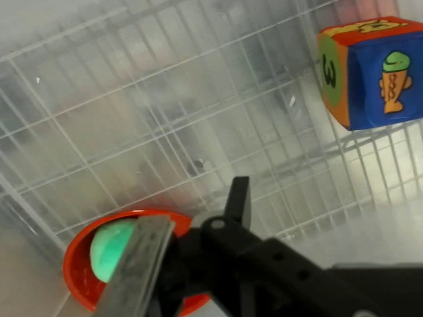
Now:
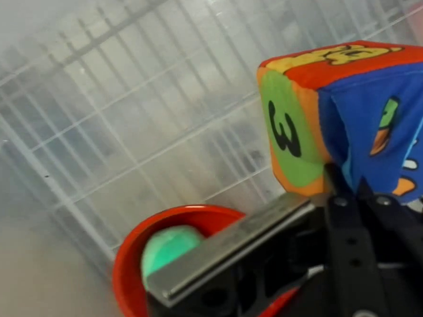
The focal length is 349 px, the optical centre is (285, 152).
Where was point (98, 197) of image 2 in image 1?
[46, 190]
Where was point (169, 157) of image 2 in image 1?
[119, 160]
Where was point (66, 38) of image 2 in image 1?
[20, 47]
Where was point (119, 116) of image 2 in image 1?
[72, 122]
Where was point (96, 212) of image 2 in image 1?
[43, 203]
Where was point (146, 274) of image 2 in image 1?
[97, 261]
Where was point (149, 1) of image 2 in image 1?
[108, 25]
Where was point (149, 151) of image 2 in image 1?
[100, 154]
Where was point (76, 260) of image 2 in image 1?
[23, 245]
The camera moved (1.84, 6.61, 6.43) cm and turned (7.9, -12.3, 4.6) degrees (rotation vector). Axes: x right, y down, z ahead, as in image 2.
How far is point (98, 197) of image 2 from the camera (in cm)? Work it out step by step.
Match in image 1: (46, 190)
Lens distortion: small
Corrected for the turn = (46, 190) rotated by (-7.9, 12.3, -4.6) degrees = (144, 248)
Disparity in y = 248 − 197 = 51 px
Pixels from centre = 248 − 152 = 96 px
Depth = (focal length × move down − pixels from centre × move ahead) / disparity = (349 × 6.61 − 96 × 6.43) / 51 = (2306.89 − 617.28) / 51 = 1689.61 / 51 = 33.1 cm
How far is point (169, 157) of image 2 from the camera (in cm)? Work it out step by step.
Match in image 1: (119, 160)
Lens distortion: small
Corrected for the turn = (119, 160) rotated by (-7.9, 12.3, -4.6) degrees = (205, 216)
Disparity in y = 216 − 157 = 59 px
Pixels from centre = 216 − 152 = 64 px
Depth = (focal length × move down − pixels from centre × move ahead) / disparity = (349 × 6.61 − 64 × 6.43) / 59 = (2306.89 − 411.52) / 59 = 1895.37 / 59 = 32.1 cm
